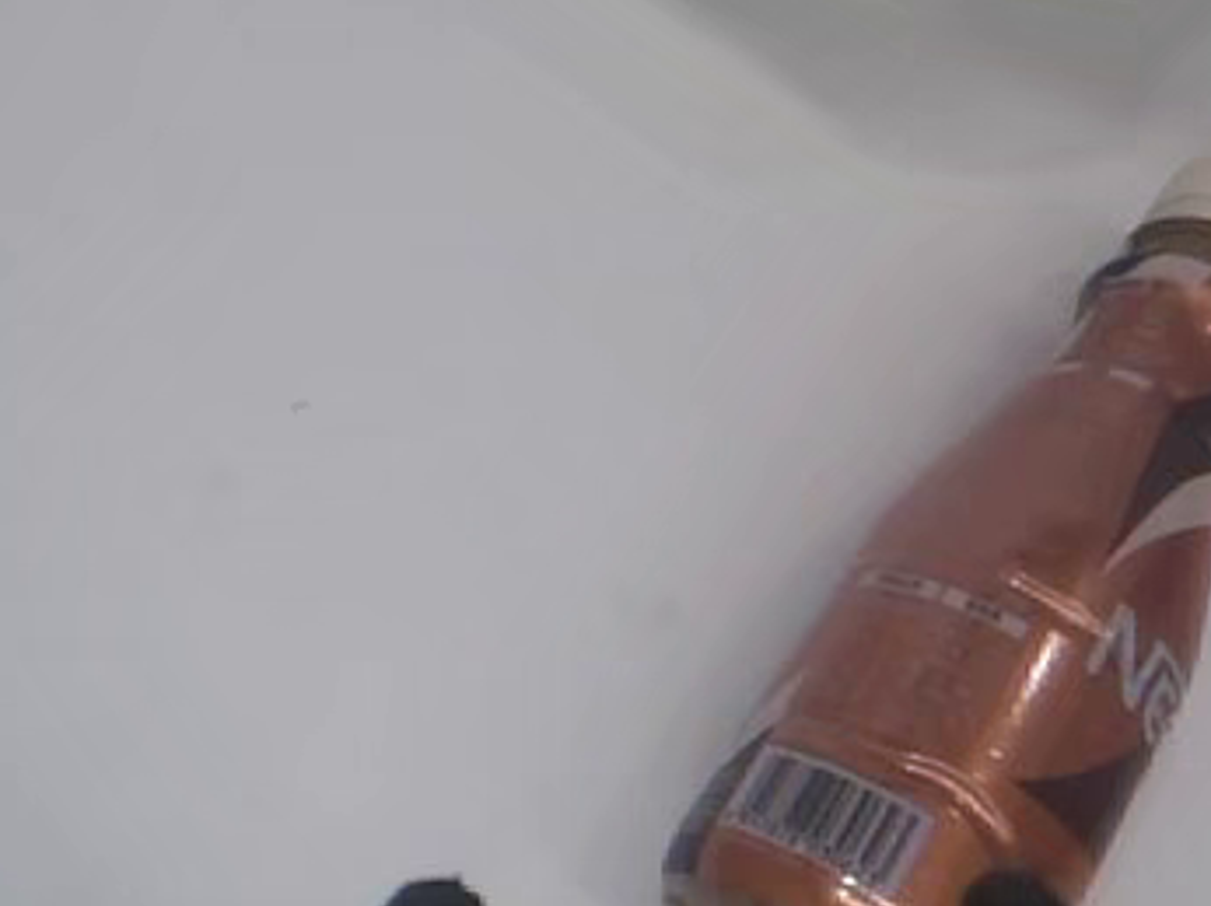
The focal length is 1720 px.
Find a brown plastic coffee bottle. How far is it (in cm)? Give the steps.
Position in the image: (974, 708)
Endpoints: (901, 500), (1186, 685)
Size in pixels = √((1186 - 901)² + (685 - 500)²) = 340 px
Physical size ≈ 5.1 cm
Distance from the camera = focal length × physical size / size in pixels = 1720 × 5.1 / 340 = 25.8 cm
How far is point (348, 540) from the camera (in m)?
0.30
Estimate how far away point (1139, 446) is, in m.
0.27
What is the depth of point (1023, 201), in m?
0.34
